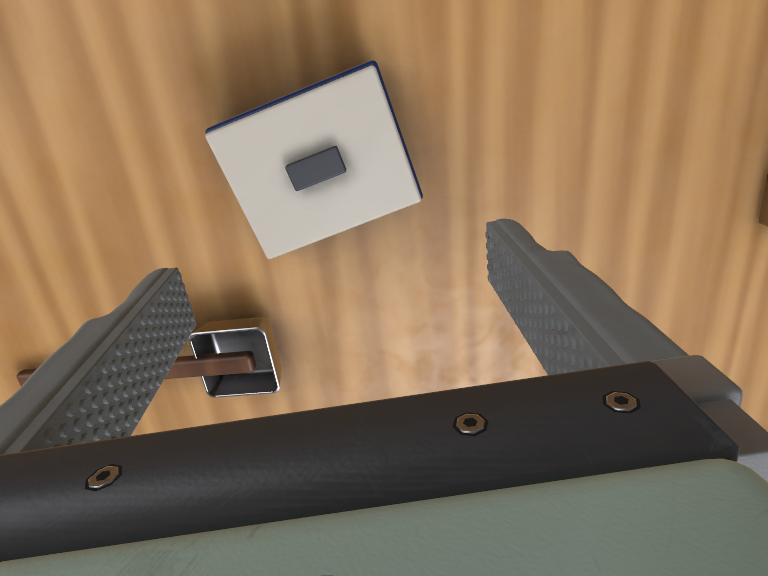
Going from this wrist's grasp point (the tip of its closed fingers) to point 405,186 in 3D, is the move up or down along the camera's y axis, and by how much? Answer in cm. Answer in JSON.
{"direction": "up", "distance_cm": 8.0}

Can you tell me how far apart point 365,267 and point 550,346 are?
0.40m

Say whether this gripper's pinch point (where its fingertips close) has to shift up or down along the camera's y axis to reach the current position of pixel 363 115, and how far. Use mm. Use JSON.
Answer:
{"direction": "up", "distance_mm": 130}

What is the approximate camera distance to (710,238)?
535mm

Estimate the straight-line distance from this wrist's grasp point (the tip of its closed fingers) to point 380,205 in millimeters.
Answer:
249

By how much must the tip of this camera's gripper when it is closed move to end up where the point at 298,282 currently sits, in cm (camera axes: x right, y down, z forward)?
(-7.2, -0.1, 33.8)

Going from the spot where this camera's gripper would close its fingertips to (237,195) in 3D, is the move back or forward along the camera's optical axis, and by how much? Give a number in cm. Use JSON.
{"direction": "forward", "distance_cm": 22.8}

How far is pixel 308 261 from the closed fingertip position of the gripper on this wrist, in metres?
0.34

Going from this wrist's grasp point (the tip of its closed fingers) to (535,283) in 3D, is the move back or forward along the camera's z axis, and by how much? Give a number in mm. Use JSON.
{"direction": "back", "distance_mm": 53}

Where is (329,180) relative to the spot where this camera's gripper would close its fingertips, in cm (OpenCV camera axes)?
(-2.8, -8.3, 22.8)

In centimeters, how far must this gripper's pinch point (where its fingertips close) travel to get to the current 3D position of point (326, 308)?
35.7

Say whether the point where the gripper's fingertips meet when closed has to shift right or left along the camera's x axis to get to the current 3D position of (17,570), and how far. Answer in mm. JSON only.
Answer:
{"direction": "left", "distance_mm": 24}

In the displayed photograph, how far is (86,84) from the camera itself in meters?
0.43

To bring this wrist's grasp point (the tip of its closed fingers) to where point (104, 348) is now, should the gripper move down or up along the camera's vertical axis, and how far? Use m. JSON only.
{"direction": "down", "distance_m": 0.021}

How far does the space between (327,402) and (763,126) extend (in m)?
0.53

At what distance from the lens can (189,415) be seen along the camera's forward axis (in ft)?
1.91

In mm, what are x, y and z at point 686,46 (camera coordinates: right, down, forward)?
(274, -219, 454)

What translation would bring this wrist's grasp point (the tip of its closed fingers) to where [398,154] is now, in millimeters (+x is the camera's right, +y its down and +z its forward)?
(29, -104, 224)

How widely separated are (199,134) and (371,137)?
0.17 m

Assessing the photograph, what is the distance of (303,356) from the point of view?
56.0 centimetres
